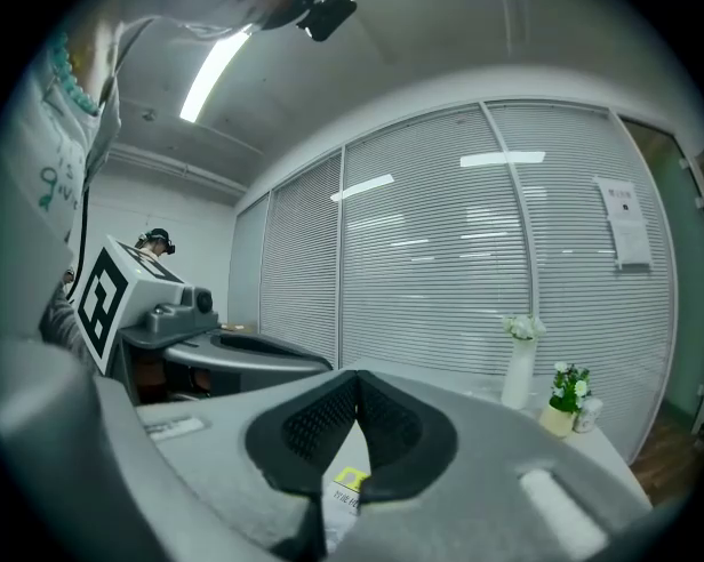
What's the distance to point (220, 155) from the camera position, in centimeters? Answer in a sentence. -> The depth of point (220, 155) is 214.0 centimeters.
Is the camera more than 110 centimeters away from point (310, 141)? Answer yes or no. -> Yes.
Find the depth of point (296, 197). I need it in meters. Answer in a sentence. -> The z-distance from the camera to point (296, 197) is 1.598 meters.
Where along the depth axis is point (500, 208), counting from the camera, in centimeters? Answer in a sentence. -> Relative to the camera, point (500, 208) sits at a depth of 67.7 centimeters.
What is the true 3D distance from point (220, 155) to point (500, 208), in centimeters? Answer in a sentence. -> As the crow flies, point (220, 155) to point (500, 208) is 375.9 centimeters.
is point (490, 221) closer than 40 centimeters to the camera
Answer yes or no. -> No.
